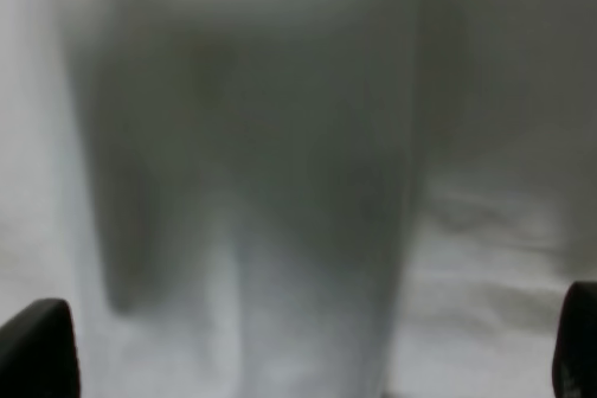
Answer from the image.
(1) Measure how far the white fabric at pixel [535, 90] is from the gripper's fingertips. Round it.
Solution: ~6 cm.
